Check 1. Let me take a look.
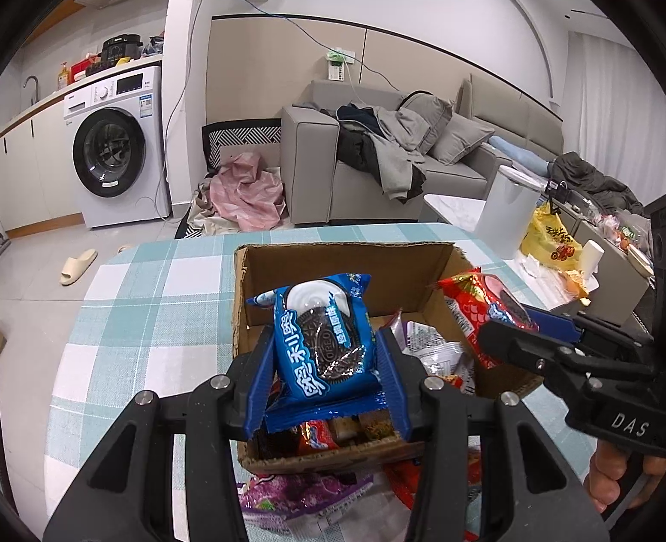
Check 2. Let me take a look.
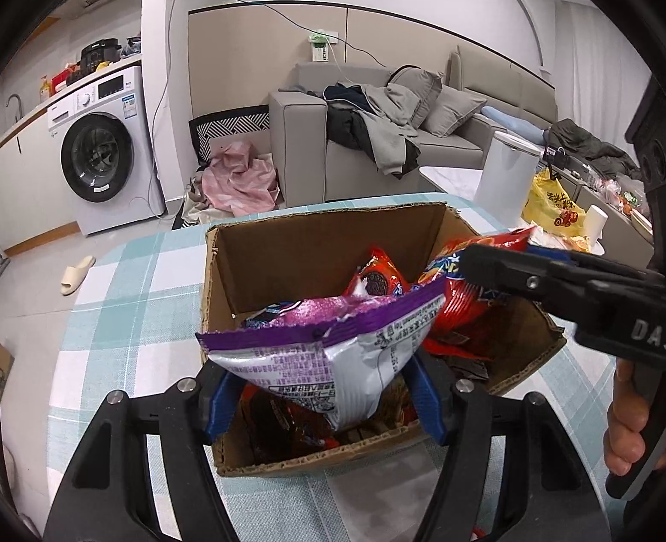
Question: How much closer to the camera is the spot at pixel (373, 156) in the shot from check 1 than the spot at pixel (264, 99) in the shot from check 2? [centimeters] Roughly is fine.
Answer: 28

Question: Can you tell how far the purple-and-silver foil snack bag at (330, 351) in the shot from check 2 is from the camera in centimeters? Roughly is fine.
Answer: 8

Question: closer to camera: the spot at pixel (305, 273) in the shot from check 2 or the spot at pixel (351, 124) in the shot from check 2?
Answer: spot at pixel (305, 273) in the shot from check 2

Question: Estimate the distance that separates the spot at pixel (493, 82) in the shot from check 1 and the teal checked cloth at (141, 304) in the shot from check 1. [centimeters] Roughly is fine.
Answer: 317

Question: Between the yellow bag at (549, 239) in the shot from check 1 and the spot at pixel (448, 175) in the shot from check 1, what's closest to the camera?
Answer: yellow bag at (549, 239) in the shot from check 1

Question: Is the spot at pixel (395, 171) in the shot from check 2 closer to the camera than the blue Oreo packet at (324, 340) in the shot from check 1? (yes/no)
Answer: no

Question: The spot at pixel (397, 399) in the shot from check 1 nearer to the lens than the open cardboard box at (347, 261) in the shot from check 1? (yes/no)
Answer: yes

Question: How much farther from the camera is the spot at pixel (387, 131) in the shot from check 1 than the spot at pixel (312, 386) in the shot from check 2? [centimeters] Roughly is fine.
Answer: 146

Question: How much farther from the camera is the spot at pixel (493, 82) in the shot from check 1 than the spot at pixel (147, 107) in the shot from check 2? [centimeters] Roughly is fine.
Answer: 76

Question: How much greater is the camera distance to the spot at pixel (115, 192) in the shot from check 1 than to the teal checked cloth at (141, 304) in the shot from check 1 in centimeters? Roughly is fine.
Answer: 94

